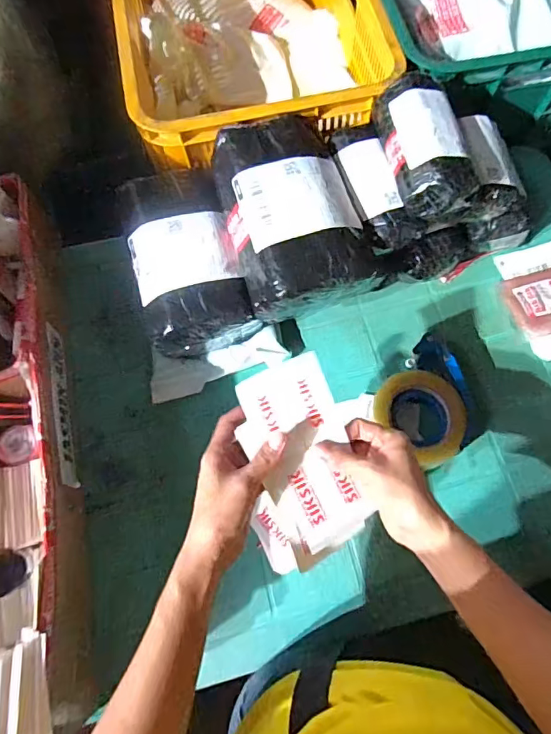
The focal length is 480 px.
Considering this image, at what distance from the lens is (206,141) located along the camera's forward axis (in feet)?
1.991

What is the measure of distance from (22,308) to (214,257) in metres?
0.229

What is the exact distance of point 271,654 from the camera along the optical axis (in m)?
0.579

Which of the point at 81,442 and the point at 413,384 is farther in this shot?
the point at 81,442

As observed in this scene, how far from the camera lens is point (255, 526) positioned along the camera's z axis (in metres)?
0.607

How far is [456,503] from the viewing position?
0.610m

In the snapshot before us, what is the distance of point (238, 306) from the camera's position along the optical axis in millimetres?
576

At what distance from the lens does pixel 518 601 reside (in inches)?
15.00

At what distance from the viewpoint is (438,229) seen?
609mm

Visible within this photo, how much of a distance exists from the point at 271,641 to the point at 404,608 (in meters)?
0.158

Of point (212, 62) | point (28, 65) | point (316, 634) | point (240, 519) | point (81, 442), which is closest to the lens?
point (240, 519)

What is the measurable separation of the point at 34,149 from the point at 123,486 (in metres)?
0.942

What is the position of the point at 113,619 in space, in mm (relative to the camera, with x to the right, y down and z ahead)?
(-181, 281, 578)

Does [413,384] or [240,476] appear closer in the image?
[240,476]

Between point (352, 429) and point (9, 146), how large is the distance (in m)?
1.084

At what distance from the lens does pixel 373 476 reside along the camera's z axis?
44.0 cm

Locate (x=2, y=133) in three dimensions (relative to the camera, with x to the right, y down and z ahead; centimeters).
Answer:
(-61.9, -53.2, 106.2)

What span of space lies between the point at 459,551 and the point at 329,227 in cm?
34.2

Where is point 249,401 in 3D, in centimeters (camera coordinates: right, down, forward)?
(-2.4, 3.1, 46.5)

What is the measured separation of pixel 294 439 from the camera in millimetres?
471

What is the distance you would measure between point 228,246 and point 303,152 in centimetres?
14.8

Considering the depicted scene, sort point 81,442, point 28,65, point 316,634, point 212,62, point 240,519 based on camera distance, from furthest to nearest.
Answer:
point 28,65, point 212,62, point 81,442, point 316,634, point 240,519

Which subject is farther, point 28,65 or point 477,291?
point 28,65
